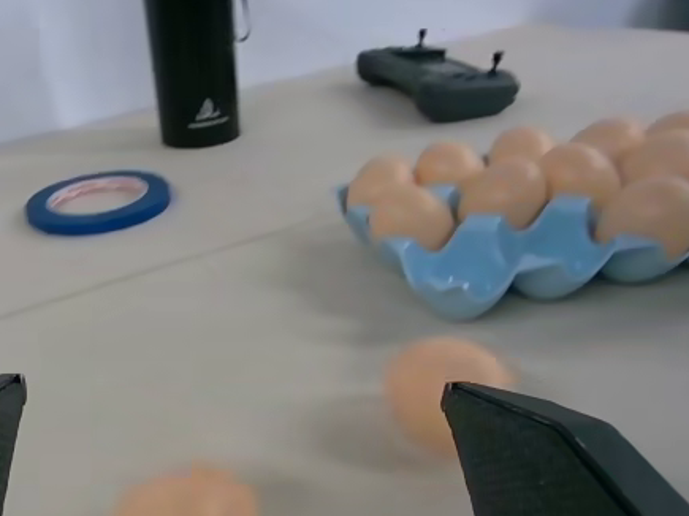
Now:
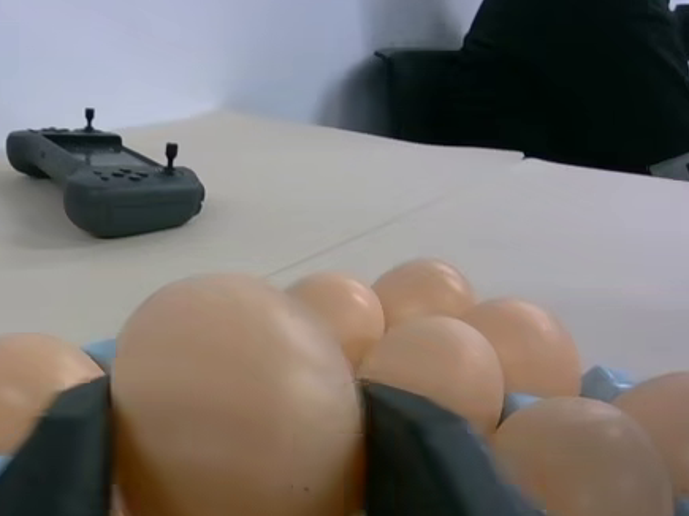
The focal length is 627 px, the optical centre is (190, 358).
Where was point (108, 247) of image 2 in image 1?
[443, 128]
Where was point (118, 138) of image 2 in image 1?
[444, 51]
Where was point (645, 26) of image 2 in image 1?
out of view
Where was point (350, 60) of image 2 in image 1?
out of view
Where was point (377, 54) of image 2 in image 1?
out of view
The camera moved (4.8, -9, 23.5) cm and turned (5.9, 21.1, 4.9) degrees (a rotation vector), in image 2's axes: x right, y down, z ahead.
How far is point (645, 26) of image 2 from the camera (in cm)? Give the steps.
Same point in image 1: out of view, so can't triangulate
Depth by eye ≈ 88.5 cm
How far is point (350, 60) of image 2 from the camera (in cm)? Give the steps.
Same point in image 1: out of view, so can't triangulate
Depth by eye ≈ 100.6 cm
